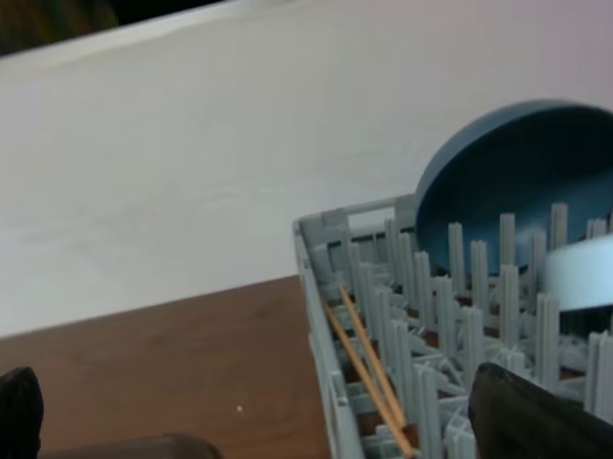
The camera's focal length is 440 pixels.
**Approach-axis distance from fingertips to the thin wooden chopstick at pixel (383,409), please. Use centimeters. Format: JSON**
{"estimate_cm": 18.5}

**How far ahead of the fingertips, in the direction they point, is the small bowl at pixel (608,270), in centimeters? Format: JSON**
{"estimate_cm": 20.5}

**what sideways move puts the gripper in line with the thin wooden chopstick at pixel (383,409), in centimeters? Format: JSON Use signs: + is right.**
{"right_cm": 10.5}

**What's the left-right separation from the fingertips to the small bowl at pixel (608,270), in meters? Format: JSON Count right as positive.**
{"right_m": 0.256}

